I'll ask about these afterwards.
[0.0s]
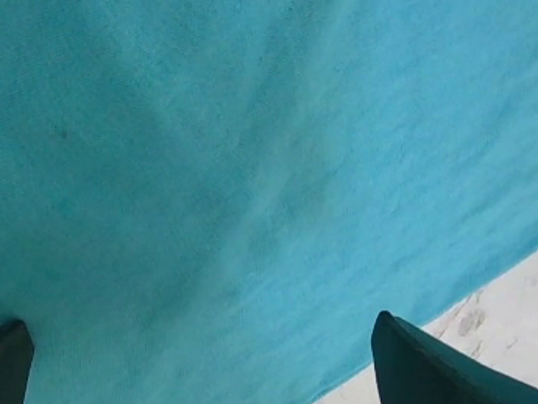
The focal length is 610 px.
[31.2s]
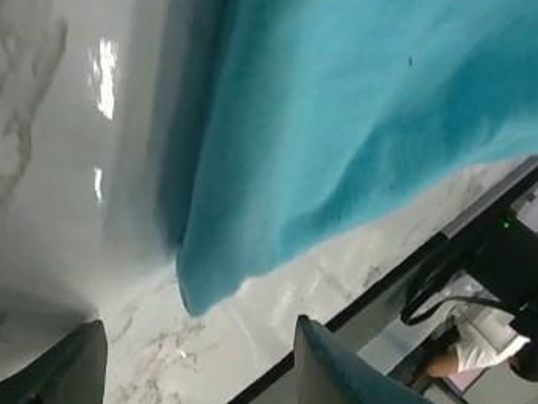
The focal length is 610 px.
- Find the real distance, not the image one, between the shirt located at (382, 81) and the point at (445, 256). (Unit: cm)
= 36.6
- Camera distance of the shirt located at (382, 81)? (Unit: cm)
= 13.9
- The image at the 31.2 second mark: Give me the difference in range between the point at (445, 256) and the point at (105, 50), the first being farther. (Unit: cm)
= 39.0
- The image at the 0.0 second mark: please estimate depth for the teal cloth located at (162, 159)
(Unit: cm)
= 13.8
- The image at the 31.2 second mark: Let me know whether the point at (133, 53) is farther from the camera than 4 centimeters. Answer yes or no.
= Yes
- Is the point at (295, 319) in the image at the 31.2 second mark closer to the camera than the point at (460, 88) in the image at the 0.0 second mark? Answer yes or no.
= No
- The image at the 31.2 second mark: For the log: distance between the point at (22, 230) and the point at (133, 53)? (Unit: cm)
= 3.6
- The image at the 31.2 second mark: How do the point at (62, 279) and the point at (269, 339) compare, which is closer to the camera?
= point at (62, 279)
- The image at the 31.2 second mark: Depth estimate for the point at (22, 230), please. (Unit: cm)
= 10.3
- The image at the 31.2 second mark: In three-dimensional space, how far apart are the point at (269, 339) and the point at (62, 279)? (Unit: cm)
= 17.9
